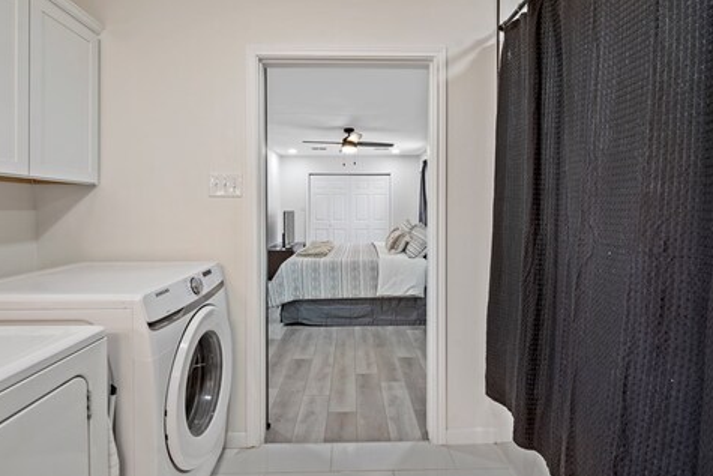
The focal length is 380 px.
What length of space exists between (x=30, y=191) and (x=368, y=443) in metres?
2.08

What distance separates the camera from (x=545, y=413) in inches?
52.5

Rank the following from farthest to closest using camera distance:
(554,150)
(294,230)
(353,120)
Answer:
(294,230)
(353,120)
(554,150)

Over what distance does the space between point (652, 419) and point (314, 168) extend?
703cm

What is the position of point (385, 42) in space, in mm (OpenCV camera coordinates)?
(140, -965, 1801)

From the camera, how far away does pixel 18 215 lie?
1.74m

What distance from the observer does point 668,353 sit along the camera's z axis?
77cm

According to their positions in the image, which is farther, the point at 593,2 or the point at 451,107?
the point at 451,107

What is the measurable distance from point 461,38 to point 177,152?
1508 millimetres

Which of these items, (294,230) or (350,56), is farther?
(294,230)

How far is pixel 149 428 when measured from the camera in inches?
47.1

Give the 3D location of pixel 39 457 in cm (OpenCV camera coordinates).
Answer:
(-72, 49, 87)

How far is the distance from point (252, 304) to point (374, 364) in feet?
4.58

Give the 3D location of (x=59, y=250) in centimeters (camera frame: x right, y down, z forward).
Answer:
(-145, 5, 183)

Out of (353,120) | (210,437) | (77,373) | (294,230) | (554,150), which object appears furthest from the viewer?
(294,230)

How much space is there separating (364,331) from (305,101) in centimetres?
238

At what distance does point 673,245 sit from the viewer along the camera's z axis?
2.46 feet

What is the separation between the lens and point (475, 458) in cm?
184

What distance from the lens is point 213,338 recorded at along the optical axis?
165cm

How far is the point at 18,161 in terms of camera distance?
1.34m

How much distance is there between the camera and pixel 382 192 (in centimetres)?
751

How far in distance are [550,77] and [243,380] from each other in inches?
72.9

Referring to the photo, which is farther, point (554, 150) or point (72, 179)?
point (72, 179)
